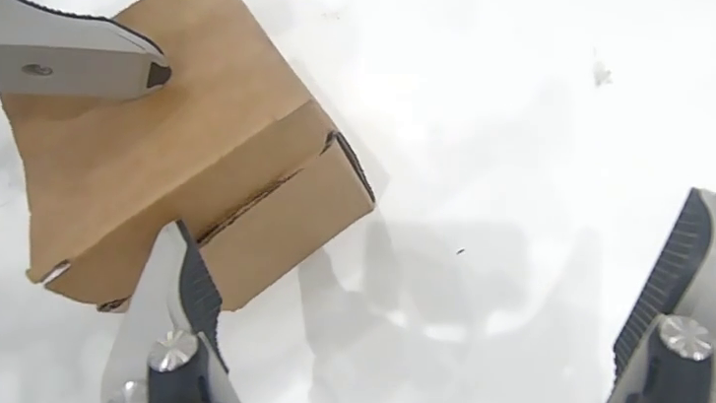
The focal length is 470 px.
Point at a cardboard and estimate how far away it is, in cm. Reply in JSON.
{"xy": [235, 152], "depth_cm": 12.0}
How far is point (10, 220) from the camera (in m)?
0.21
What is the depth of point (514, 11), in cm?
22.9
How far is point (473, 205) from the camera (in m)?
0.21
